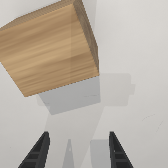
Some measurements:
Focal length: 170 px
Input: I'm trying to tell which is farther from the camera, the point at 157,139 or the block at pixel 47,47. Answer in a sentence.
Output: The more distant is the point at 157,139.
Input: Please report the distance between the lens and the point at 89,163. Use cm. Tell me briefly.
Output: Somewhere near 27.1 cm.
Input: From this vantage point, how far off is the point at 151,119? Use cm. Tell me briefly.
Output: 21.7 cm, roughly.
